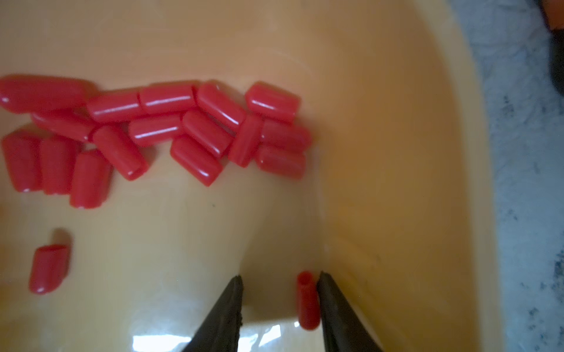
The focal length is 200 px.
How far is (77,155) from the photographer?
8.2 cm

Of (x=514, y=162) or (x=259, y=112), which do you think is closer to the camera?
(x=259, y=112)

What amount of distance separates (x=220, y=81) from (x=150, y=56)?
0.029 meters

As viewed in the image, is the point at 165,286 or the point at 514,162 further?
the point at 514,162

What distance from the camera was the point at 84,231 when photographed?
8.7 centimetres

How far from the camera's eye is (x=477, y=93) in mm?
99

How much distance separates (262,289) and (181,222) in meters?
0.049

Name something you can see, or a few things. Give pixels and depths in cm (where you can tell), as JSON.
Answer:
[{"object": "yellow tray", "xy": [397, 152]}, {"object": "lone sleeve", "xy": [48, 267], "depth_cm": 8.2}]

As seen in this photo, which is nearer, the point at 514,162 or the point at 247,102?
the point at 247,102

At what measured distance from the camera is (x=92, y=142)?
0.082 metres

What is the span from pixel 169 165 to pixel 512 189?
0.186 metres

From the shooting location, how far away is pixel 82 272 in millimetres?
87

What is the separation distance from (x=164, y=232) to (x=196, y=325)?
0.044 m

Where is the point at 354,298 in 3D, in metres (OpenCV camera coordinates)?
(0.031, 0.048, 0.083)

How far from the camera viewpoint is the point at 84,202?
8.2cm

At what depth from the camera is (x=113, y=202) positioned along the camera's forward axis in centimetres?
8.8

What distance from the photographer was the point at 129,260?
9.0cm

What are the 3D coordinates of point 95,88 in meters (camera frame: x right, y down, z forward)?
(-0.077, -0.034, 0.082)
